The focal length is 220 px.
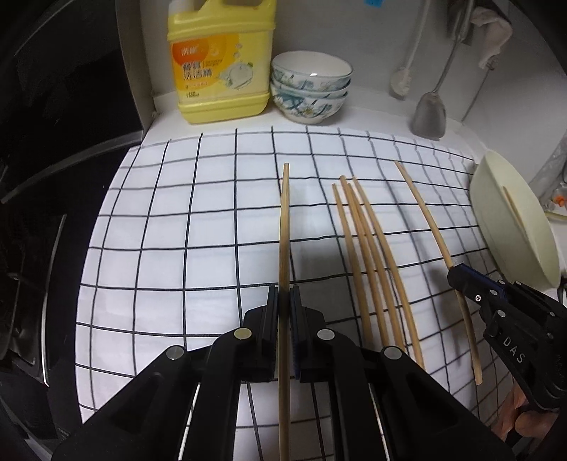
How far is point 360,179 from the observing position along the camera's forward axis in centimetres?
25.0

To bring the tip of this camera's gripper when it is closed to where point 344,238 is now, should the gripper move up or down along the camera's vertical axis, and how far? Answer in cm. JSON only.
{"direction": "up", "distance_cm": 3.4}

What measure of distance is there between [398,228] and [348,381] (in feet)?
0.685

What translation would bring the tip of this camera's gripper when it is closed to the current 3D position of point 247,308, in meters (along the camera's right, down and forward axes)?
(-0.029, 0.022, 0.035)

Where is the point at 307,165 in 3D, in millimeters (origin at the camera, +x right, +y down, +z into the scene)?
(28, -85, 250)

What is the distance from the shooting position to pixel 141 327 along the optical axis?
141mm

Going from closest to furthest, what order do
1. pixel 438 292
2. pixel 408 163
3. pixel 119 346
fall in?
pixel 119 346, pixel 438 292, pixel 408 163

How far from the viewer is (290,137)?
0.862 ft

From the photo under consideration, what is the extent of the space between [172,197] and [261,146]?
12.3 cm

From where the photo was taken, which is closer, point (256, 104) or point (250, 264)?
point (250, 264)

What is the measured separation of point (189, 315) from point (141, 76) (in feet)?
1.167

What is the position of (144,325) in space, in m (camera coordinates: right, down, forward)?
(-0.116, 0.074, 0.143)

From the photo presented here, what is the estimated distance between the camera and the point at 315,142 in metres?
0.266

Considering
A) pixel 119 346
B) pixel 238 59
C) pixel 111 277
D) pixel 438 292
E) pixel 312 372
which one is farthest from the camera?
pixel 238 59

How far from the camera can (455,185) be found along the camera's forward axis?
0.282 meters

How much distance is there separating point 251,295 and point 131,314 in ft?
0.360

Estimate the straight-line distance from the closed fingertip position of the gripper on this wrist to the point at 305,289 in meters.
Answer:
0.052

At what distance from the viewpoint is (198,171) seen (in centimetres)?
22.9

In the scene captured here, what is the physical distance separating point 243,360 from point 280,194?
0.600ft

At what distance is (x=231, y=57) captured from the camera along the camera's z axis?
20.1 centimetres

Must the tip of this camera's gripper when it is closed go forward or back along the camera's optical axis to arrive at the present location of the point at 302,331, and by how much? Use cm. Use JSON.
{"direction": "back", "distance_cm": 5.3}

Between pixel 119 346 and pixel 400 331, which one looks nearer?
pixel 119 346

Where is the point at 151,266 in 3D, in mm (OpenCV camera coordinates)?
(-120, 27, 170)

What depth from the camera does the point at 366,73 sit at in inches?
12.09

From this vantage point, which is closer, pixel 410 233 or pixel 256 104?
pixel 410 233

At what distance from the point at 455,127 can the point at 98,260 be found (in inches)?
30.72

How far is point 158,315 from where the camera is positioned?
0.496 feet
